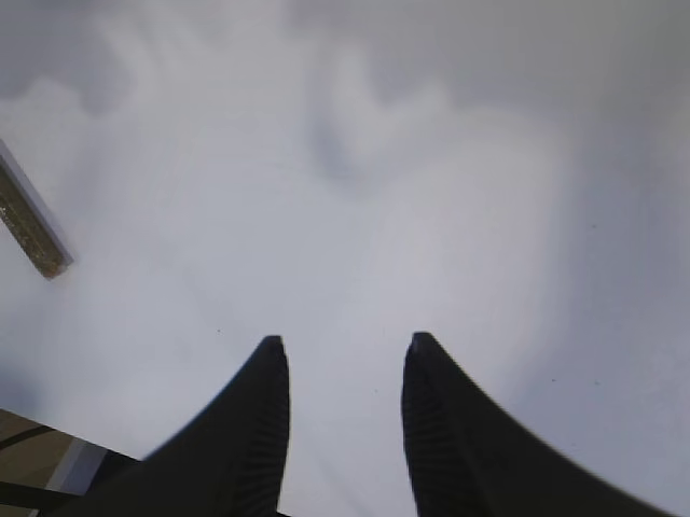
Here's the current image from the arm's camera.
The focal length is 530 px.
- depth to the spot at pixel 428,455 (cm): 9.4
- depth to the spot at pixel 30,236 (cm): 29.2
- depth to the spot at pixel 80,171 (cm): 29.0
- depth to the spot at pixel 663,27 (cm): 22.5
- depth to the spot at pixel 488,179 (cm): 25.4
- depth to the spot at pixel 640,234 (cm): 24.8
